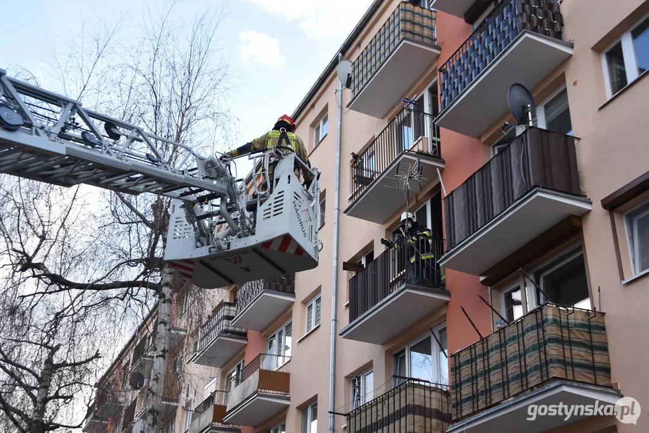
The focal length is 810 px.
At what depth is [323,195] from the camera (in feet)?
78.5

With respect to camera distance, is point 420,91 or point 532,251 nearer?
point 532,251

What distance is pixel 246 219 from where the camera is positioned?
11812mm

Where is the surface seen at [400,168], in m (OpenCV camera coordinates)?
(1.64, -1.04, 17.31)

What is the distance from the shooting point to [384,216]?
1917cm

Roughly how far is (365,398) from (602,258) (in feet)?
26.0

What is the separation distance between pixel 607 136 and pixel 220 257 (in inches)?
245

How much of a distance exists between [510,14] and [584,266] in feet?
16.2

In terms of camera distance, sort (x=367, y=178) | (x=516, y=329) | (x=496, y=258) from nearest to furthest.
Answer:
1. (x=516, y=329)
2. (x=496, y=258)
3. (x=367, y=178)

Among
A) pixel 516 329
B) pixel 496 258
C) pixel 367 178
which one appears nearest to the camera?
pixel 516 329

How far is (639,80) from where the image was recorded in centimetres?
1224

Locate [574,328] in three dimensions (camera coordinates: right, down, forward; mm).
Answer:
(3515, 1576, 11320)

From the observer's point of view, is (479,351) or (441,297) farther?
(441,297)

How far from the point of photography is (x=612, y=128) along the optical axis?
12.4 meters

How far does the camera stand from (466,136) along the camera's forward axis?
16.6 m

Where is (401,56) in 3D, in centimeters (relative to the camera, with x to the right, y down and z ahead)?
(182, -378, 1900)

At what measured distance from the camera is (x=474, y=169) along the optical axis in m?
16.0

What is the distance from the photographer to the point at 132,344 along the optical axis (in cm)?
1750

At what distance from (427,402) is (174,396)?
8.40 metres

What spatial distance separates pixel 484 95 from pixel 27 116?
852cm

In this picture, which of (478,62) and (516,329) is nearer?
(516,329)

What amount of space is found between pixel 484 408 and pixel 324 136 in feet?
46.3

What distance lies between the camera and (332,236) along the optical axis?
2216 centimetres
